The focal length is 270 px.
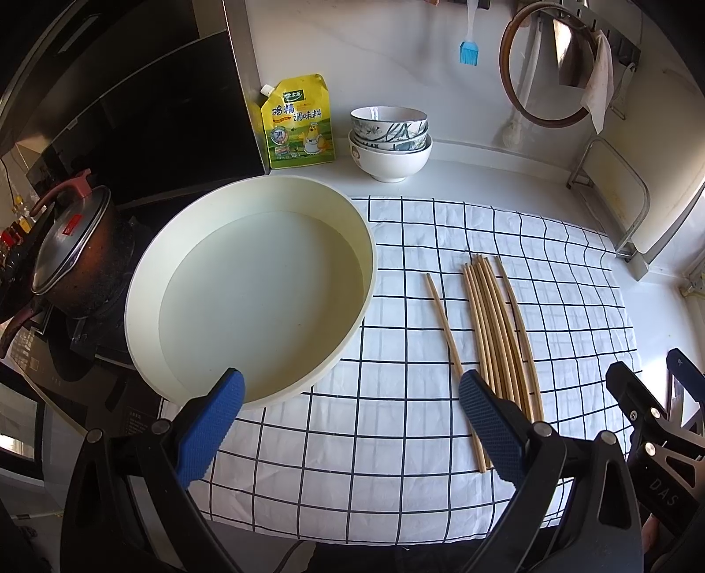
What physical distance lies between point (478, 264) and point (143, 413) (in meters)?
0.462

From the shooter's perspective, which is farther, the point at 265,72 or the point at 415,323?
the point at 265,72

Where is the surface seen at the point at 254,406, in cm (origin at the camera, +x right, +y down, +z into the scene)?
(-7.2, 8.2, 17.8)

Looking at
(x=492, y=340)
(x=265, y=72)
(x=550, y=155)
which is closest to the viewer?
(x=492, y=340)

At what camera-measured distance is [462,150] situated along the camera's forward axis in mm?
440

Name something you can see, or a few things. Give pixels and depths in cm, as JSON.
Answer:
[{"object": "wooden chopsticks", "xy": [493, 334], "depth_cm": 27.4}, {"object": "black-grid white cloth", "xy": [396, 440], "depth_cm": 22.8}]

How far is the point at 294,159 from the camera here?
450mm

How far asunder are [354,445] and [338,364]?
0.085 meters

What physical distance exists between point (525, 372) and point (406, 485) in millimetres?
172

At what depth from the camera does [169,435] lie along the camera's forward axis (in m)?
0.061

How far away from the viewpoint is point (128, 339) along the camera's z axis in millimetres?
202

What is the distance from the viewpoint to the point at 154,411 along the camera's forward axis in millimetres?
234

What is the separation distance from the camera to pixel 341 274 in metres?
0.300

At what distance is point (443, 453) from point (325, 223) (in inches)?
11.81

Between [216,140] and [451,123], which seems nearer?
[216,140]

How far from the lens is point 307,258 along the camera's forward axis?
312 mm

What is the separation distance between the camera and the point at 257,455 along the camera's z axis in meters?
0.219

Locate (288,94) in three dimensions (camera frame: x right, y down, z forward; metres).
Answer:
(-0.113, -0.353, 0.369)
